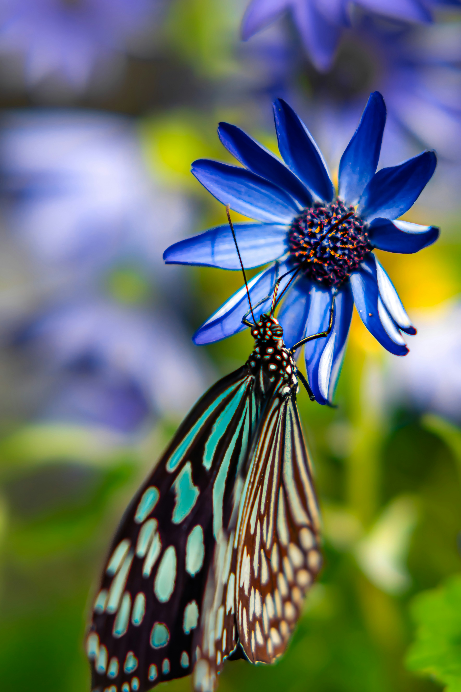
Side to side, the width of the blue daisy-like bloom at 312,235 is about 0.040 metres.
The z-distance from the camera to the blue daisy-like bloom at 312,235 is 0.126 metres.
